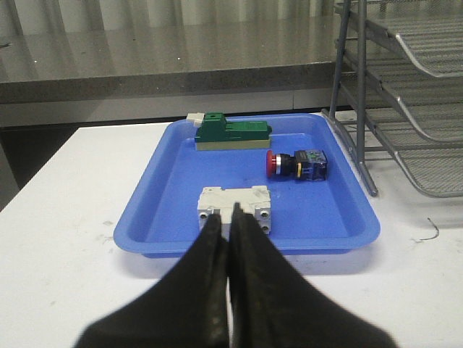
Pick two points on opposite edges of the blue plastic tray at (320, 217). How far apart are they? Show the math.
Physical span ≈ 26.0 cm
Opposite edges: (137, 187), (358, 182)
Span in pixels = √((358 − 137)² + (187 − 182)²) = 221 px
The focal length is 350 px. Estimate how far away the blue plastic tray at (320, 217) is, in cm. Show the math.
Distance from the camera = focal length × physical span ÷ span in pixels = 350 × 26.0 ÷ 221 = 41.2 cm
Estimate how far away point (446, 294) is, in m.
0.301
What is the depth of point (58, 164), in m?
0.567
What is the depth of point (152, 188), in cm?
44.2
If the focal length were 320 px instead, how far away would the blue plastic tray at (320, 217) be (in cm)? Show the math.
Distance from the camera = focal length × physical span ÷ span in pixels = 320 × 26.0 ÷ 221 = 37.6 cm
